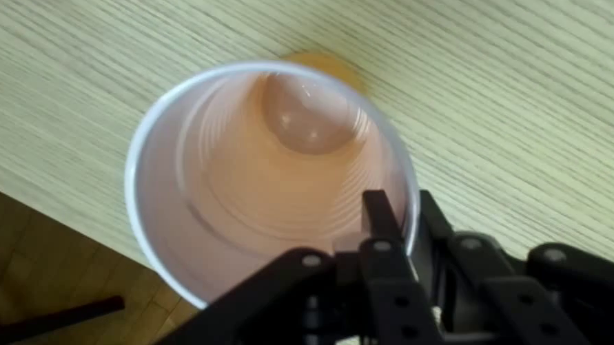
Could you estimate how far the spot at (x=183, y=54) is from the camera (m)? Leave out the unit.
0.262
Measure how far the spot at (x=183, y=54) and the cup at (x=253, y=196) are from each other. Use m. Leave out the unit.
0.093
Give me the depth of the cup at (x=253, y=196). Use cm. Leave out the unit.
21.9
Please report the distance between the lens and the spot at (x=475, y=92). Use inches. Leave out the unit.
9.8
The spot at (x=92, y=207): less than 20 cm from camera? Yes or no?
no
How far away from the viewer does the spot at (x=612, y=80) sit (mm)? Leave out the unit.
239
